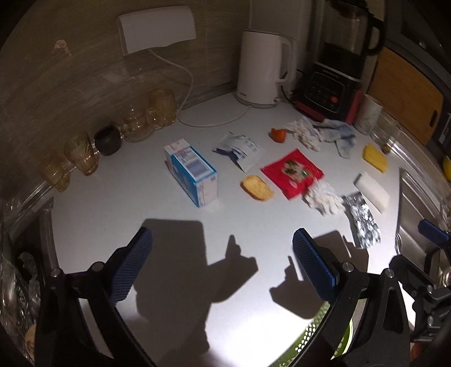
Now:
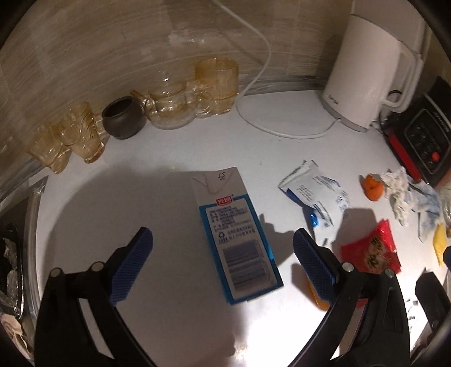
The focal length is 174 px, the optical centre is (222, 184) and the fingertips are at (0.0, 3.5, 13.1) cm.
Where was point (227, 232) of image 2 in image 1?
[185, 159]
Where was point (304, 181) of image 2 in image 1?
[225, 141]
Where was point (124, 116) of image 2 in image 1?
[109, 138]
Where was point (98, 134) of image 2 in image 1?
[93, 153]
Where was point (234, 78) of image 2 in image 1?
[173, 100]
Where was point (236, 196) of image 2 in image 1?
[186, 147]
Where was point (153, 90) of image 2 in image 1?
[125, 117]
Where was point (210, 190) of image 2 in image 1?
[173, 149]
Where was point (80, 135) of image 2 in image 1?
[82, 154]
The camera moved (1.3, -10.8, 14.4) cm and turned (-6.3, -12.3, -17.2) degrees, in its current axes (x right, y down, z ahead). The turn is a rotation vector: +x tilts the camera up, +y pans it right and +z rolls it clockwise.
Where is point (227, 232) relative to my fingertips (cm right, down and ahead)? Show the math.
In image 1: (185, 159)
Lens distortion: small
With the camera's turn undone = (185, 159) rotated by (6.3, 12.3, 17.2) degrees = (234, 135)
Disparity in y = 135 - 232 = -97 px
Pixels from centre = 135 - 184 = -49 px
Depth = (focal length * move down - pixels from centre * move ahead) / disparity = (174 * (-10.8) - (-49) * 14.4) / (-97) = (-1879.2 - (-705.6)) / (-97) = -1173.6 / (-97) = 12.1 cm
Right of the camera = (x - centre x) * depth / focal length = (227 - 222) * 12.1 / 174 = 0.3 cm
Down from the camera = (y - centre y) * depth / focal length = (232 - 184) * 12.1 / 174 = 3.3 cm
From the fingertips = (right, down, depth) - fingertips = (0.3, 3.3, 12.1) - (0.0, 3.5, 13.1) = (0.3, -0.2, -1.0) cm
Is that point where the fingertips would close? yes
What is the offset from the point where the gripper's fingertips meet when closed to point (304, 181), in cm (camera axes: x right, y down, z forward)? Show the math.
In image 1: (225, 141)
Lens distortion: small
With the camera's turn undone = (225, 141) rotated by (6.3, 12.3, 17.2) degrees = (280, 127)
Disparity in y = 127 - 181 = -54 px
Pixels from centre = 127 - 184 = -57 px
Depth = (focal length * move down - pixels from centre * move ahead) / disparity = (174 * (-10.8) - (-57) * 14.4) / (-54) = (-1879.2 - (-820.8)) / (-54) = -1058.4 / (-54) = 19.6 cm
Right of the camera: about 10.0 cm
Down from the camera: about -0.3 cm
From the fingertips = (right, down, depth) - fingertips = (10.0, -0.3, 19.6) - (0.0, 3.5, 13.1) = (10.0, -3.8, 6.5) cm
Is that point where the fingertips would close? no
